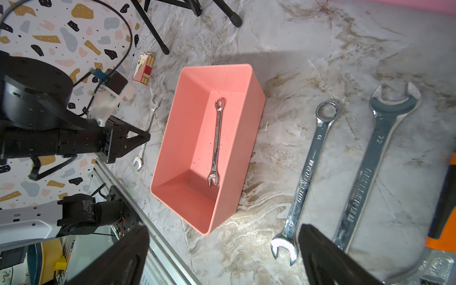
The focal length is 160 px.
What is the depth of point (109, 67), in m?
0.635
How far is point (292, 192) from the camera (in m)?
0.243
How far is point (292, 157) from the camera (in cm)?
25.0
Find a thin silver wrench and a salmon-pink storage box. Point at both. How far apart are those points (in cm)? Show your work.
Thin silver wrench: pixel (212, 175), depth ≈ 32.1 cm
Salmon-pink storage box: pixel (205, 204), depth ≈ 30.9 cm
Offset across the image ≈ 5.1 cm
Depth offset = 32.1 − 30.9 = 1.2 cm
Distance = √(offset across the image² + depth offset²) = √(5.1² + 1.2²) = 5.2 cm
